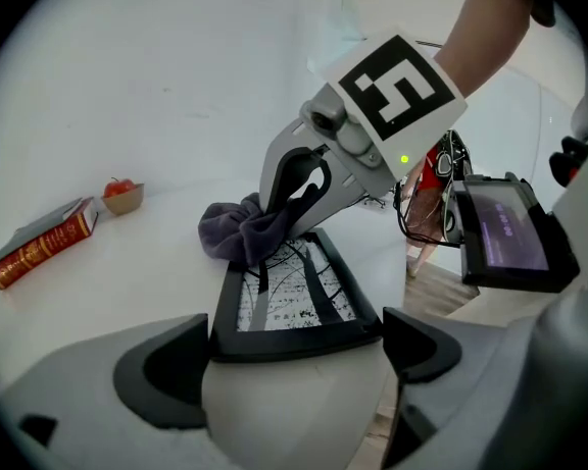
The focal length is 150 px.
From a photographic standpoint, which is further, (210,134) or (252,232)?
(210,134)

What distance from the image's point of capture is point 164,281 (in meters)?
0.12

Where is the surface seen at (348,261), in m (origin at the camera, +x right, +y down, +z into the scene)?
(0.066, 0.032, 0.178)

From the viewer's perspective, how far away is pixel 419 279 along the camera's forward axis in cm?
149.3

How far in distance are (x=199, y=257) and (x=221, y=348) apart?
11.8 centimetres

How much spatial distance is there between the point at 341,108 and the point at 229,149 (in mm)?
575

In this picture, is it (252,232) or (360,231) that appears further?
(360,231)

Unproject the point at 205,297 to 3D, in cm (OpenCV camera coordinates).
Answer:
(-7.8, 5.4, 11.8)

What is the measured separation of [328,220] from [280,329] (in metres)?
0.22

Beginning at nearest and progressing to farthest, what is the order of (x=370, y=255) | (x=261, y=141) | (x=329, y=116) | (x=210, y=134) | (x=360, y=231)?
1. (x=329, y=116)
2. (x=370, y=255)
3. (x=360, y=231)
4. (x=210, y=134)
5. (x=261, y=141)

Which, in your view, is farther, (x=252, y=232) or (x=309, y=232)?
(x=309, y=232)

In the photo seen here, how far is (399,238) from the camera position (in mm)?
247

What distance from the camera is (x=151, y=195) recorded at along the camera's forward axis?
1.225ft

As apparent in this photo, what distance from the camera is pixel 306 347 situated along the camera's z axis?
8.3 cm

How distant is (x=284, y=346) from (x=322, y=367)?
0.096ft

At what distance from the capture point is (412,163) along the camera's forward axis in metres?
0.09

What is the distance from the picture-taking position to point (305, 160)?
0.523 ft

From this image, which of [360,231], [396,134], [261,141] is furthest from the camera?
[261,141]

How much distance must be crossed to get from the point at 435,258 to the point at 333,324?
250.7 cm

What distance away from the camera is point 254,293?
0.394ft

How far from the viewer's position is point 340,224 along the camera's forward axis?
26.9 cm

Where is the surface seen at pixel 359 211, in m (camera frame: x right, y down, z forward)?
(0.154, -0.056, 0.345)

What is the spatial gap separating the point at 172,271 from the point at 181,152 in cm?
47.4
